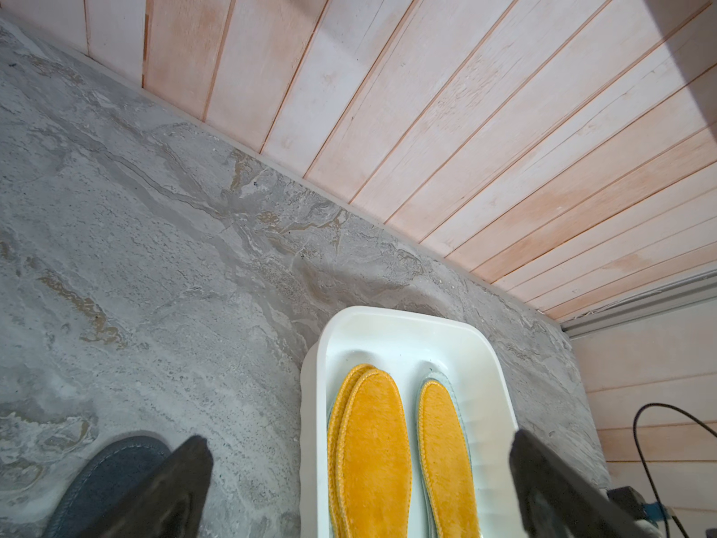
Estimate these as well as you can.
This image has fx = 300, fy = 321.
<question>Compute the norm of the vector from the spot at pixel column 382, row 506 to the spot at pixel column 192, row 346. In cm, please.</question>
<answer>20.0 cm</answer>
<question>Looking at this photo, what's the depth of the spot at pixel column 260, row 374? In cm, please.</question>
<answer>27.0 cm</answer>
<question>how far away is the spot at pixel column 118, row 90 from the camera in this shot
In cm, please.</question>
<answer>30.6 cm</answer>
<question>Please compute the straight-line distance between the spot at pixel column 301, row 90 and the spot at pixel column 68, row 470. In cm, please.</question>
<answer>35.8 cm</answer>
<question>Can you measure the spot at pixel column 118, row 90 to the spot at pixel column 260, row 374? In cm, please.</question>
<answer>29.8 cm</answer>
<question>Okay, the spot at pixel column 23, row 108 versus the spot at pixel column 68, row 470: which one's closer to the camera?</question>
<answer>the spot at pixel column 68, row 470</answer>
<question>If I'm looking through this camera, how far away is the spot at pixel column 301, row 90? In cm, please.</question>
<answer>34.0 cm</answer>
